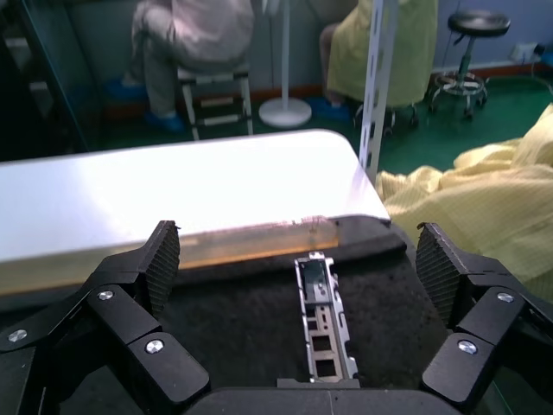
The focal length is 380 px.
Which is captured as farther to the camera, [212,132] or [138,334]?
[212,132]

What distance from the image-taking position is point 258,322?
32.2 cm

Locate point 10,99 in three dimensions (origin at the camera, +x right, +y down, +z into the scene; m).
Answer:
(-1.063, -0.430, 1.501)

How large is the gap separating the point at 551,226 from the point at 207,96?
6.872ft

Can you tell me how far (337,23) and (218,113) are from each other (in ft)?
2.915

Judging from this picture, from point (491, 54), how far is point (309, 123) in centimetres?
149.6

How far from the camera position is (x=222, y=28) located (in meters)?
1.710

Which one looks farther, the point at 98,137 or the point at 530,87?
the point at 530,87

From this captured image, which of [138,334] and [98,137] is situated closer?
[138,334]

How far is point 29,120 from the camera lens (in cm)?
157.3

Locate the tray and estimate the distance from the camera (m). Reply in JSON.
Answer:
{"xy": [220, 321], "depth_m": 0.324}

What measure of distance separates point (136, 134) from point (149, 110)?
0.173 m

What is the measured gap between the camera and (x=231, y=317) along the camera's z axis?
0.327m

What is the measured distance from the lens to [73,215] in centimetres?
46.7

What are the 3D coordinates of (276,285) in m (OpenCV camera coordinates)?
(0.000, 0.073, 0.351)

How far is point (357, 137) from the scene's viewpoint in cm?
214.6

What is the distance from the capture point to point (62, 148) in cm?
174.1

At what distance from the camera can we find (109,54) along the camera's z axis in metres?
2.145
